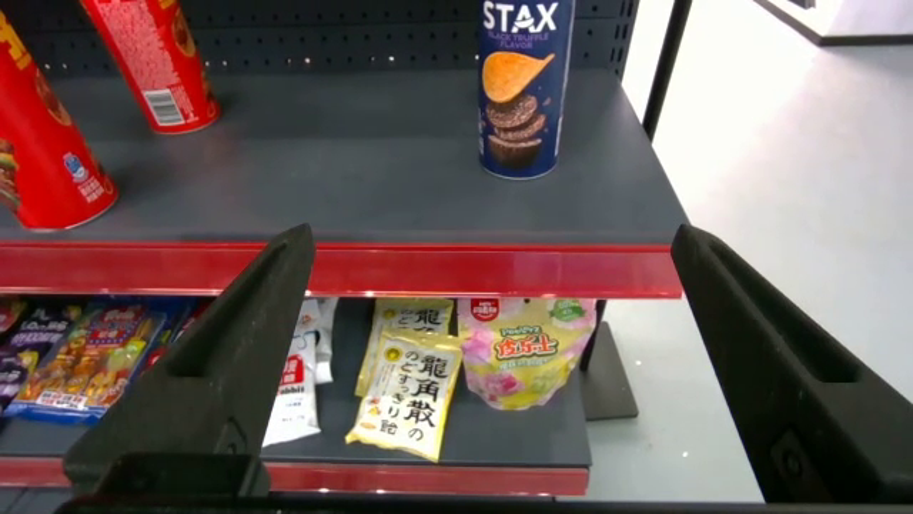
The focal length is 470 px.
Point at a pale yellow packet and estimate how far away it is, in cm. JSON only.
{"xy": [401, 420], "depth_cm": 67.2}
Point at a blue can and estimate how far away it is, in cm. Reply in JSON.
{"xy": [528, 27], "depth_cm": 30.2}
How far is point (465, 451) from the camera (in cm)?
66.4
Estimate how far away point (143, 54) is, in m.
0.398
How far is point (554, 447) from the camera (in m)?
0.680
